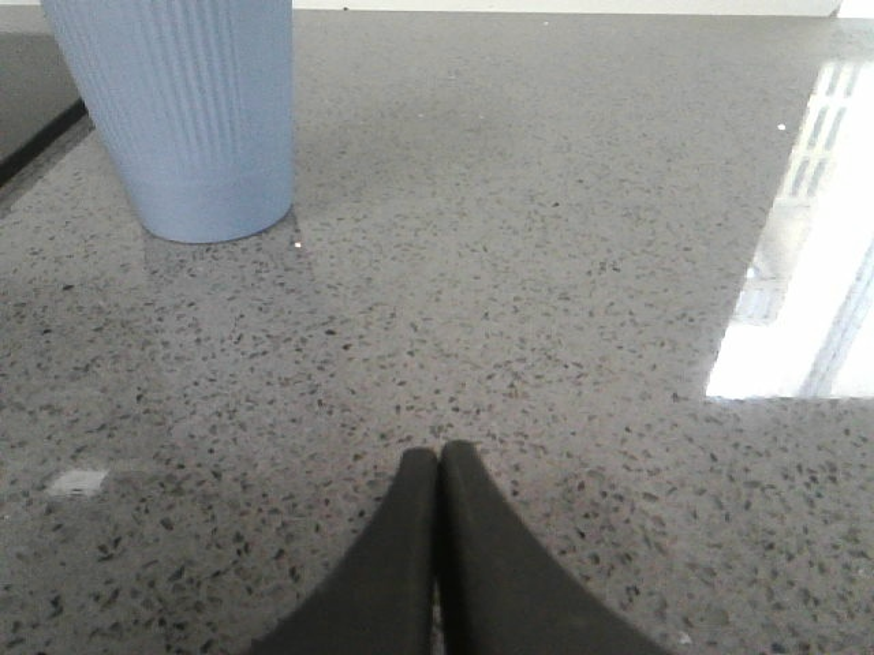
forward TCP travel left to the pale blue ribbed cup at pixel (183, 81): 112 mm
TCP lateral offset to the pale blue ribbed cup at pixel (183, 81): Left 75 mm
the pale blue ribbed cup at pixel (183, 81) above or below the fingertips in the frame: Above
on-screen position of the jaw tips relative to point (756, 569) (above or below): Above
